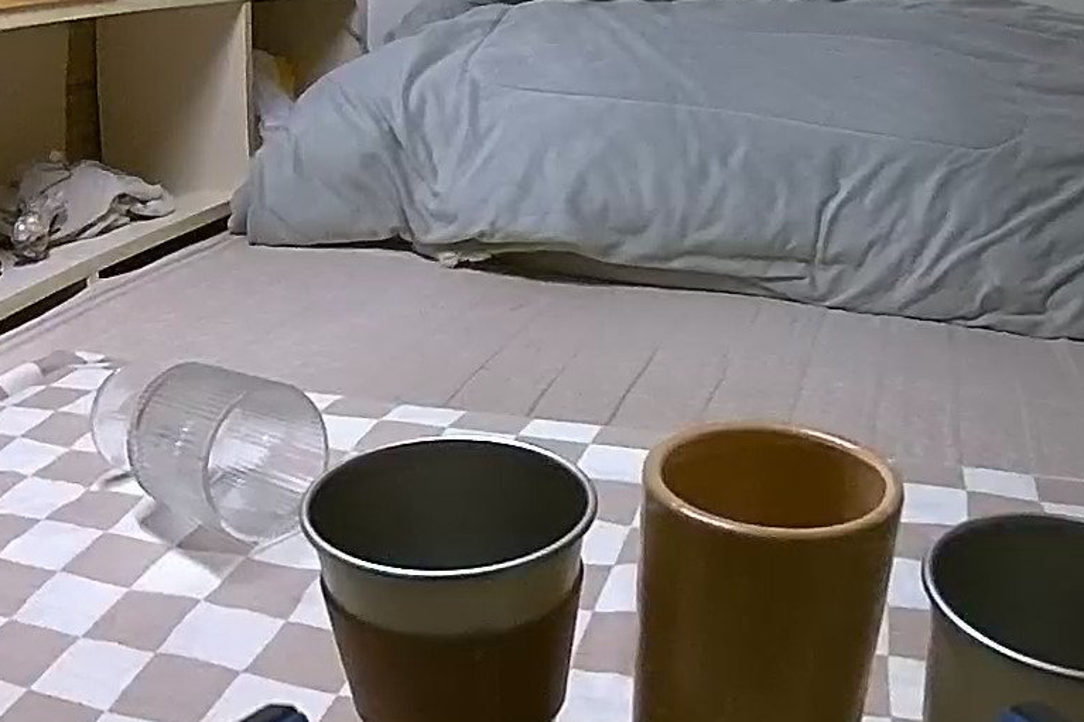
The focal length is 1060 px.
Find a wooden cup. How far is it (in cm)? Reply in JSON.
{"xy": [769, 533], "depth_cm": 25.1}
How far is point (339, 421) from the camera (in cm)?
57.7
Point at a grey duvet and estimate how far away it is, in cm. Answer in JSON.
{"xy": [840, 137], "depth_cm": 109.9}
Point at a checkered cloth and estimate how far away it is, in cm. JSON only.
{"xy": [47, 629], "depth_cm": 37.8}
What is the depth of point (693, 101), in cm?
112.7
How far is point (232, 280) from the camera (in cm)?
101.1
